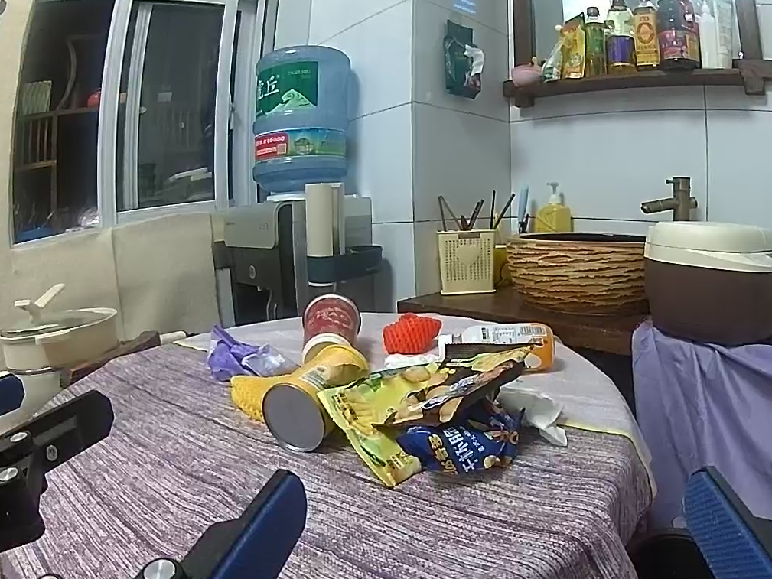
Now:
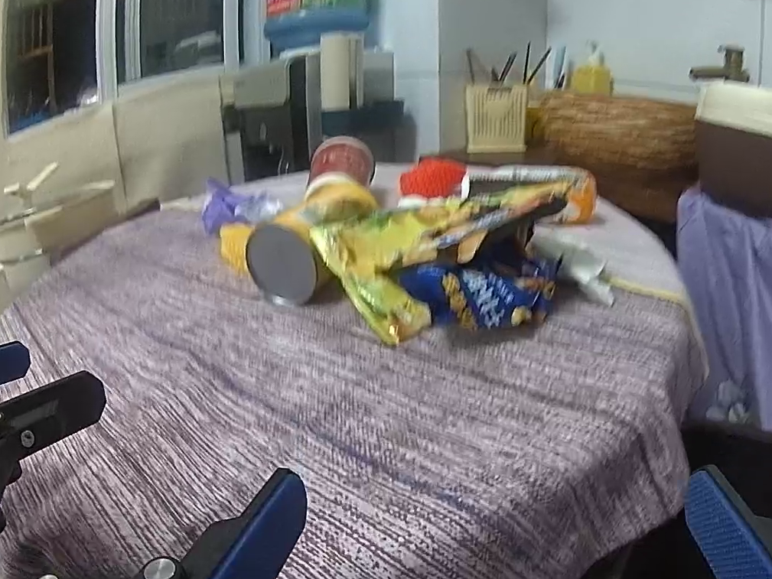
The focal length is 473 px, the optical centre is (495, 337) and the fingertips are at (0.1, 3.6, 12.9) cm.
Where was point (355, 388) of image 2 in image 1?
[364, 521]
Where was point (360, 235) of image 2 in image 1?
[359, 396]
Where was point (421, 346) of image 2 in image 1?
[413, 487]
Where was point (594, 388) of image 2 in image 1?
[550, 515]
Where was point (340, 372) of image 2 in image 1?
[351, 508]
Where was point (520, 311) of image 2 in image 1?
[490, 458]
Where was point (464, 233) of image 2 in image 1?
[444, 398]
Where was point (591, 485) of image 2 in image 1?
out of view
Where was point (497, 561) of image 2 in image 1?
out of view
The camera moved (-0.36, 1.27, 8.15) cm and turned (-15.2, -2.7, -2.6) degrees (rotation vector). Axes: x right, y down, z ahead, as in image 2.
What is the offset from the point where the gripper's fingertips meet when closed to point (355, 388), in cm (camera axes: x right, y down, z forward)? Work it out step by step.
Same point in image 1: (364, 521)
Lens distortion: too large to triangulate
Estimated depth ~ 24.6 cm
Right of the camera ~ -7.5 cm
Down from the camera ~ 2.8 cm
Offset = (right, down, depth) - fingertips = (-7.5, 2.8, 24.6) - (0.1, 3.6, 12.9) = (-7.6, -0.8, 11.7) cm
Between the fingers? no
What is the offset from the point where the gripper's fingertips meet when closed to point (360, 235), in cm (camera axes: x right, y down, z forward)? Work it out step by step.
Same point in image 1: (359, 396)
Lens distortion: too large to triangulate
Estimated depth ~ 32.5 cm
Right of the camera ~ -9.7 cm
Down from the camera ~ -7.4 cm
Offset = (right, down, depth) - fingertips = (-9.7, -7.4, 32.5) - (0.1, 3.6, 12.9) = (-9.8, -11.0, 19.6) cm
Between the fingers? no
